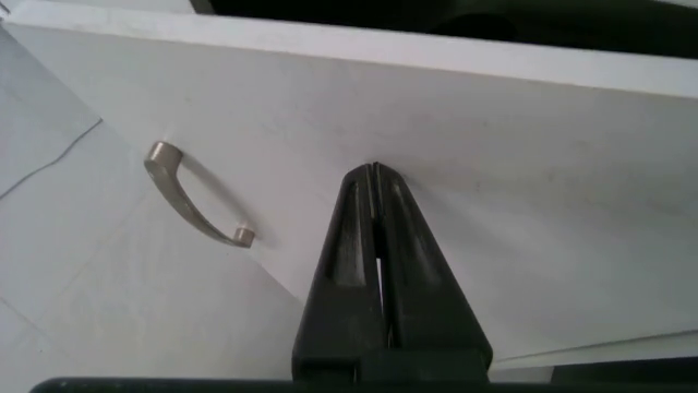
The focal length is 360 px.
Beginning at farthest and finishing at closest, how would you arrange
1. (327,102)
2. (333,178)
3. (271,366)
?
(271,366), (333,178), (327,102)

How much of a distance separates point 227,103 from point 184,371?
79.4 centimetres

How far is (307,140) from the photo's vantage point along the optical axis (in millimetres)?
173

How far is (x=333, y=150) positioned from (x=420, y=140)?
47 millimetres

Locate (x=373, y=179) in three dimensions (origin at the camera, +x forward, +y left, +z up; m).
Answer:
(0.152, -0.012, 0.006)

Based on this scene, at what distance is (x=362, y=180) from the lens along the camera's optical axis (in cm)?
15.1

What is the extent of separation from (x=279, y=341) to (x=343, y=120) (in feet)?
2.381

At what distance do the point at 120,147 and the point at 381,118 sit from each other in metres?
1.189

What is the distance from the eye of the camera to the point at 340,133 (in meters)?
0.157

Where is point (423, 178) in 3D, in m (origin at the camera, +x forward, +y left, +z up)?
(0.161, -0.035, 0.007)

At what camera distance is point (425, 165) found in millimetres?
152

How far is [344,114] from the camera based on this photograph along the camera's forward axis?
14.4 cm

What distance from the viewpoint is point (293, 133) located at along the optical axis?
0.568 feet

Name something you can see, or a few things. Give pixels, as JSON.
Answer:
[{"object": "handle", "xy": [180, 199]}]

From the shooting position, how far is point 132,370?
801 mm

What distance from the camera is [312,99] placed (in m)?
0.143

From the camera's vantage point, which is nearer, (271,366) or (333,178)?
(333,178)
